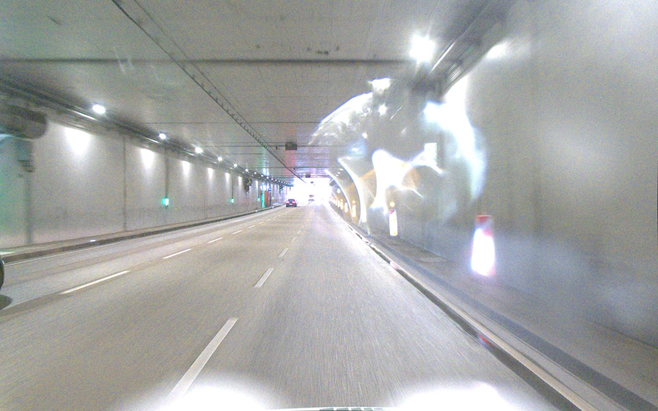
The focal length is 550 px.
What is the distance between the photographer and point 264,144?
118ft

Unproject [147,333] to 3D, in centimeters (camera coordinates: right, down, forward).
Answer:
(-225, 151, 667)

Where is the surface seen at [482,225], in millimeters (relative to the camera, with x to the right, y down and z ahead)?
(2720, 401, 10162)

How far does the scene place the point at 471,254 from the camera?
12.3m

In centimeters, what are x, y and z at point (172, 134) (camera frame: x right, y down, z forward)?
(-870, -348, 2980)

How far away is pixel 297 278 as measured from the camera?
11.6 m

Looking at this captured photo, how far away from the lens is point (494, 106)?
10.6 meters

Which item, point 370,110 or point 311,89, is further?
point 370,110

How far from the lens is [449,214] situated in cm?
1453

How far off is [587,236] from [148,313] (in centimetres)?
600

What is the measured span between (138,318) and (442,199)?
9684 millimetres

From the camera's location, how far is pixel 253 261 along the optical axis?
1511 cm

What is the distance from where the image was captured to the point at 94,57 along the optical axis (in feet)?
46.8

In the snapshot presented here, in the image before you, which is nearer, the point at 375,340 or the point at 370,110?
the point at 375,340

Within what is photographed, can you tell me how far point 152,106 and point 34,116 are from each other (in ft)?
18.0

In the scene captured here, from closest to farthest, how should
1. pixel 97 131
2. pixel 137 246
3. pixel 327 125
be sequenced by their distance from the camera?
pixel 137 246, pixel 97 131, pixel 327 125

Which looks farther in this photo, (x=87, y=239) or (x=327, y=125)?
(x=327, y=125)

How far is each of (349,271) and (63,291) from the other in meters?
6.17

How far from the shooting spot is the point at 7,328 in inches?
270

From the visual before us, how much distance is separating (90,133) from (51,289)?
1379 centimetres

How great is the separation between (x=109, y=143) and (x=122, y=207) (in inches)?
118

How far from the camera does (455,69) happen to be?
13.6 m

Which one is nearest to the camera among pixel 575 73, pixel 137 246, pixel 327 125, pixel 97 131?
pixel 575 73
